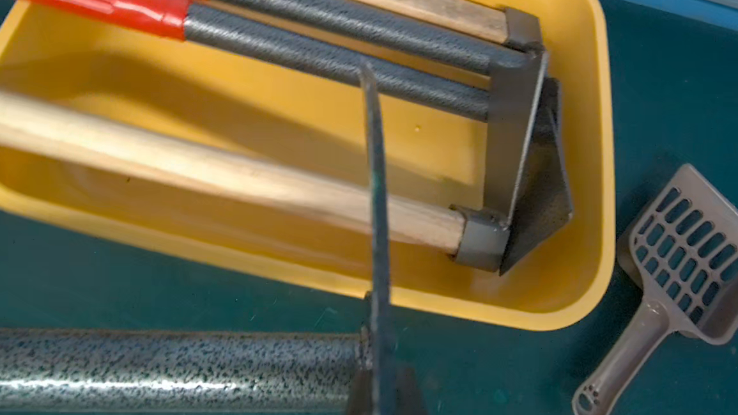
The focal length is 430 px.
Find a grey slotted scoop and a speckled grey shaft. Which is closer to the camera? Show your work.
Grey slotted scoop: at (697, 257), depth: about 32.8 cm
Speckled grey shaft: at (224, 31), depth: about 25.4 cm
Compare the depths: 25.4 < 32.8
Closer to the camera: speckled grey shaft
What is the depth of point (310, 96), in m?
0.333
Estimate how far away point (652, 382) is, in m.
0.300
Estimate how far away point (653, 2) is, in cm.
42.0
